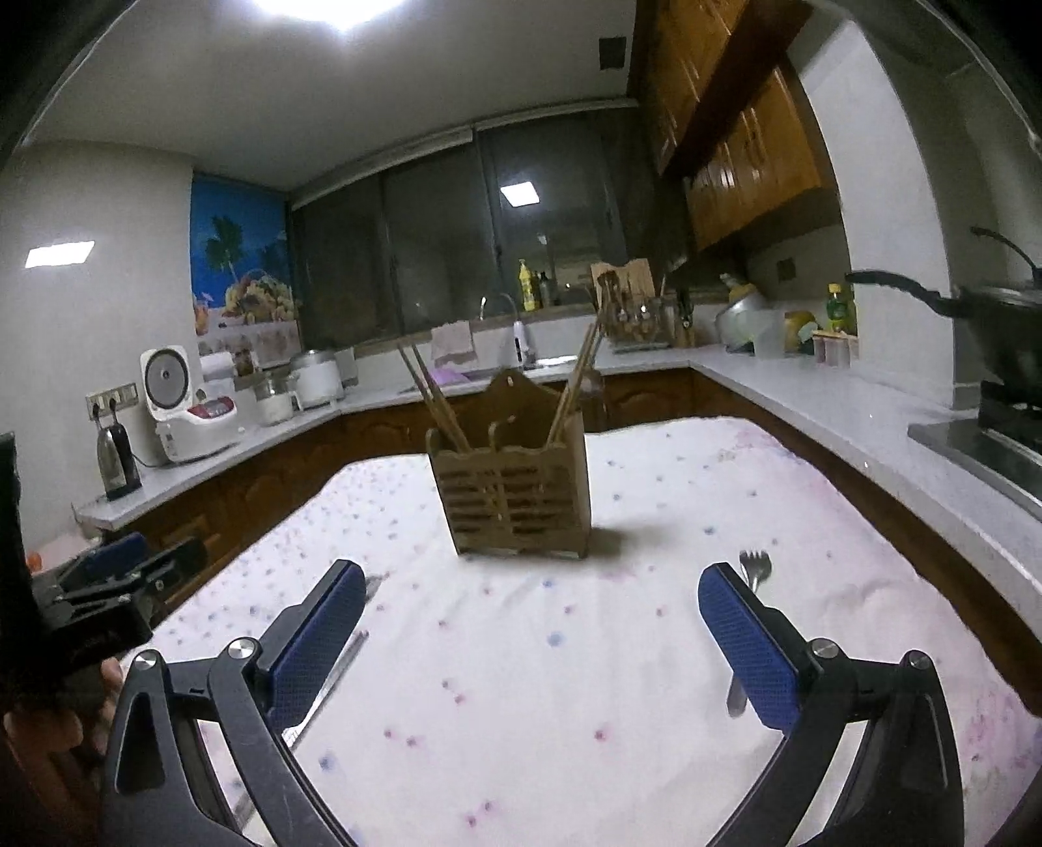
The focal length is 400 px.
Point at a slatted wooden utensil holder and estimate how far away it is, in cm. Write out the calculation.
Pixel: (512, 492)
Endpoints: (499, 373), (515, 550)
Size in the image = sqrt((515 - 499)^2 + (550 - 373)^2) = 178 px
Actual size: about 18.6 cm
Distance from the camera = focal length * actual size / size in the image = 400 * 18.6 / 178 = 41.8 cm
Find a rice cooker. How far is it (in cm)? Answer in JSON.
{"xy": [316, 372], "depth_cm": 175.0}
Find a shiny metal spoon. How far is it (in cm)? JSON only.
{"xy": [754, 563], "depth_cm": 30.9}
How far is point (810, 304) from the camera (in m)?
1.205
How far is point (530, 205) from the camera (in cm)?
190.5
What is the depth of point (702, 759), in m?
0.156
